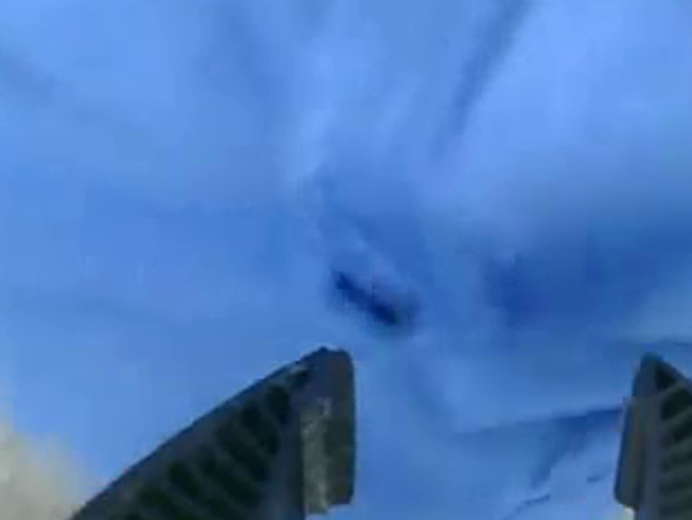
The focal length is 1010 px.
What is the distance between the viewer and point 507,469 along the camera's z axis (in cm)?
19.6

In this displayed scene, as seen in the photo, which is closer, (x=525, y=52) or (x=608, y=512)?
(x=525, y=52)

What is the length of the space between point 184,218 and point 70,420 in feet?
0.151

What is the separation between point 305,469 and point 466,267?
0.068 meters

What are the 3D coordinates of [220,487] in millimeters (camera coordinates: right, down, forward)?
(-13, 23, 106)

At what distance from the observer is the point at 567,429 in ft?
0.631

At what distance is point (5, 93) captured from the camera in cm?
16.7

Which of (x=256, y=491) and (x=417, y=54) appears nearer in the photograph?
(x=256, y=491)

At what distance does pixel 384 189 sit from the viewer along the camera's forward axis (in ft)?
0.566

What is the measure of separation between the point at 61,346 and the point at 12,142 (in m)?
0.038

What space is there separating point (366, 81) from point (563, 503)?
3.68 inches

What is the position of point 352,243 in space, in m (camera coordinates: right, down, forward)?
(0.001, -0.003, 0.177)

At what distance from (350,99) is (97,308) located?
0.192 feet

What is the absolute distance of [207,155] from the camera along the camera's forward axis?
171mm

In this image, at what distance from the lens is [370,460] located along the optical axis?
0.194 metres

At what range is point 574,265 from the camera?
0.584 feet

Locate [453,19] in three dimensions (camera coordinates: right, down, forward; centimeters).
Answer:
(1.7, -3.9, 16.1)

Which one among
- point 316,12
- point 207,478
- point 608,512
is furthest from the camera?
point 608,512

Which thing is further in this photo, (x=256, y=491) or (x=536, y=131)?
(x=536, y=131)

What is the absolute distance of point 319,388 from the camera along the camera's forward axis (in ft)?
0.406

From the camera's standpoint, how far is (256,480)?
10.8 centimetres

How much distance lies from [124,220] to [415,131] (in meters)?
0.052

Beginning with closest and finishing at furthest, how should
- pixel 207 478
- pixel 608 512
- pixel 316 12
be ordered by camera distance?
1. pixel 207 478
2. pixel 316 12
3. pixel 608 512
